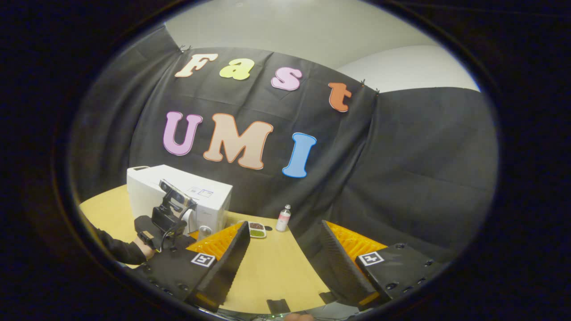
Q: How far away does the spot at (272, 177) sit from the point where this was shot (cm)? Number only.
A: 85.1
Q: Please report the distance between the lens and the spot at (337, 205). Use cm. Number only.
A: 95.1
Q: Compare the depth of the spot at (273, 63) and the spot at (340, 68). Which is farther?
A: spot at (340, 68)
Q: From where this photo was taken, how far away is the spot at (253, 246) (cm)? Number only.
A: 54.6
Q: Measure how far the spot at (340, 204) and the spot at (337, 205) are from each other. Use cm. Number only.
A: 3.1
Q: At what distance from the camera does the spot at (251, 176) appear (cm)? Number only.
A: 82.0
